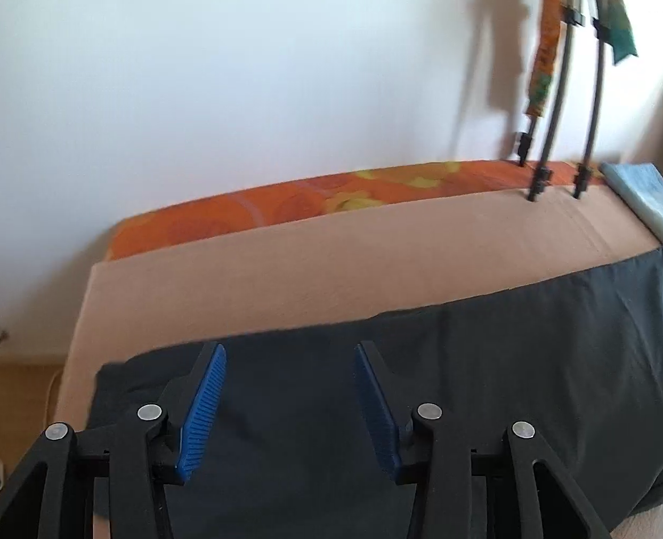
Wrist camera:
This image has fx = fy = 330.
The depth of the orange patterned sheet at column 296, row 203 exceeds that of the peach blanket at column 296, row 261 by 65 mm.
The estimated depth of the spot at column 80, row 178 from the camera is 286 mm.
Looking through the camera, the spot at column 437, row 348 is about 207 mm away.
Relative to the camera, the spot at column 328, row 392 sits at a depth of 191 mm.
